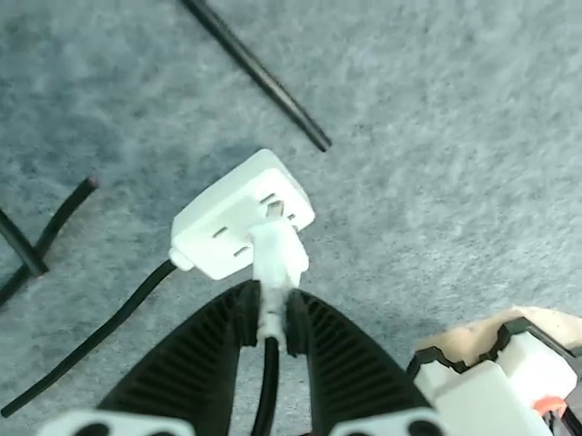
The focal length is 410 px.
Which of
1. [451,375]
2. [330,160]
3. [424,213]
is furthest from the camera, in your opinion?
[451,375]

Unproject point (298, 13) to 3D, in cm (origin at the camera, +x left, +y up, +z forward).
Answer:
(0.1, 6.3, 12.7)

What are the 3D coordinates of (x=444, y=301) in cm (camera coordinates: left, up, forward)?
(-7.4, -4.3, 21.2)

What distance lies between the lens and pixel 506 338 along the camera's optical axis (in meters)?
0.23

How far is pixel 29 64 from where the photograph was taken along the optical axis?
124 mm

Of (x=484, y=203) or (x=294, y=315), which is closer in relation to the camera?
(x=294, y=315)

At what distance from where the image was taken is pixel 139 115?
0.14 meters

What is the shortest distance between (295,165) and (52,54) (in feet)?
0.28

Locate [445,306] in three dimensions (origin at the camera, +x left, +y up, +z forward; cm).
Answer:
(-7.5, -4.6, 21.4)

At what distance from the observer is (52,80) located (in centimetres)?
12.8

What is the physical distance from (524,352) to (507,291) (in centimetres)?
4.0

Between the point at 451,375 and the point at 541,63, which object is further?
the point at 451,375

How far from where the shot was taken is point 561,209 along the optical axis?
0.19 metres

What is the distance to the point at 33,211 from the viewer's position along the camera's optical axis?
152 millimetres

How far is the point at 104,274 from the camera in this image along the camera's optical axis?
17.4cm

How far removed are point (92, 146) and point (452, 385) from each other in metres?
0.20

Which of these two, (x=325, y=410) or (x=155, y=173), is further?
(x=155, y=173)

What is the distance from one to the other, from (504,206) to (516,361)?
0.10 m

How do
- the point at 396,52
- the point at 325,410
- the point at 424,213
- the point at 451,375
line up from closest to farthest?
the point at 325,410 → the point at 396,52 → the point at 424,213 → the point at 451,375

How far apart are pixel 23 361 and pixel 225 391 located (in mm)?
159

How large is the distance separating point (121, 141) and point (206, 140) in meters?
0.03

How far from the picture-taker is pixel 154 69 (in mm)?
130

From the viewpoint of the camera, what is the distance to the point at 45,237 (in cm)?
15.2
